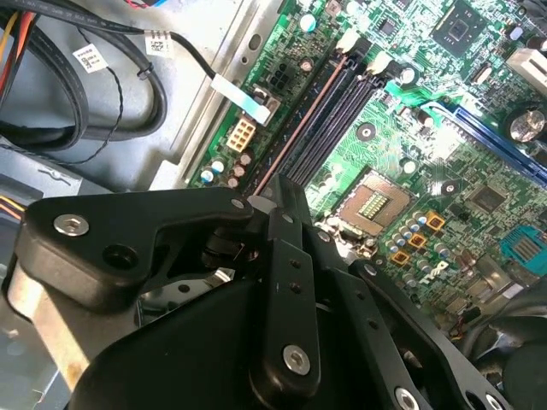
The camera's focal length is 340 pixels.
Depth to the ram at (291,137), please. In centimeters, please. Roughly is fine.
About 18 cm.
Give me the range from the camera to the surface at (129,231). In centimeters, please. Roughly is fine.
About 8 cm.
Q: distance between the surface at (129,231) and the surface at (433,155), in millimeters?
About 204 mm.
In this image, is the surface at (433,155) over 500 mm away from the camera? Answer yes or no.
No.
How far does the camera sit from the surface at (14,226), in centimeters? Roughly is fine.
About 23 cm.
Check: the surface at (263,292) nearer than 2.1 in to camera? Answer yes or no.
No.
